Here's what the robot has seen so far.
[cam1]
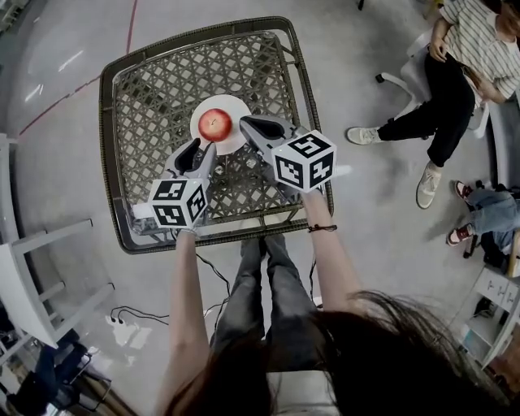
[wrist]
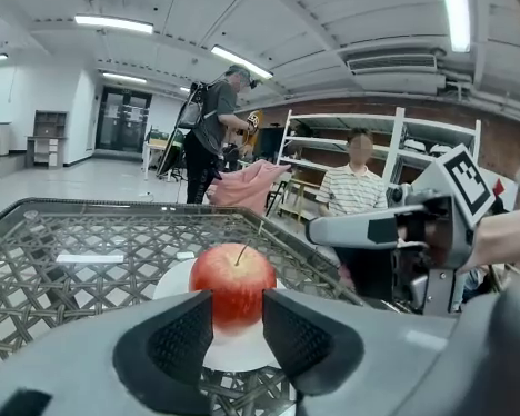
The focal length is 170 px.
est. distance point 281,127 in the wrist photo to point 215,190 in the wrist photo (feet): 10.3
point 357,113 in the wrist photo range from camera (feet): 8.9
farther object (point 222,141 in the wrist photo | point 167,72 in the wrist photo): point 167,72 in the wrist photo
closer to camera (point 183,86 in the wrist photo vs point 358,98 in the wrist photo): point 358,98 in the wrist photo
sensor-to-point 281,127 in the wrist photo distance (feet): 12.7
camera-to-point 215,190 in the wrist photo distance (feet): 4.8
